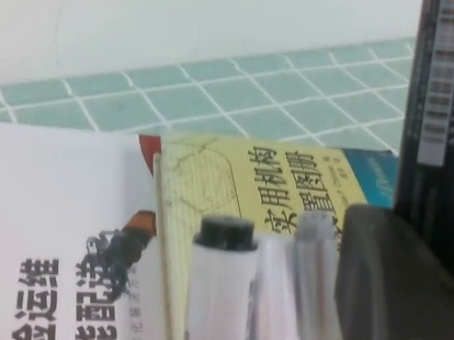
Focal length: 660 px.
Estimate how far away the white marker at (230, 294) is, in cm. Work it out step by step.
True size ≈ 1.5 cm
Edges: (188, 291), (253, 297)
Size in the image = √((253 − 188)² + (297 − 291)²) = 65 px
Distance from the camera = focal length × true size / size in the image = 660 × 1.5 / 65 = 15.2 cm
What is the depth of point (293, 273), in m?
0.154
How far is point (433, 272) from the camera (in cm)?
9.0
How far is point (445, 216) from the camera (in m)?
0.107
